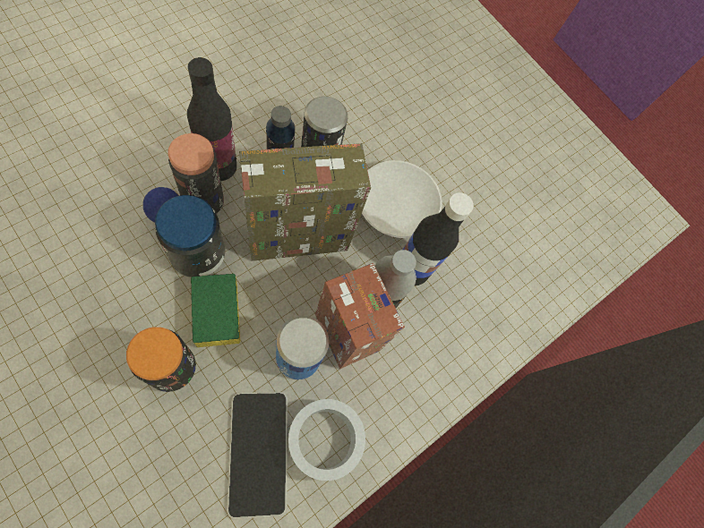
The image puts the bottle at (x=280, y=129) at a depth of 30.4 inches.
The z-distance from the camera to the jar at (x=196, y=169) is 26.4 inches.
A string stretched from the box at (x=303, y=199) to the jar at (x=196, y=169) would measure 6.3 inches.
The segment joining the bottle at (x=280, y=129) and the spot at (x=3, y=0) has a length of 22.8 inches.
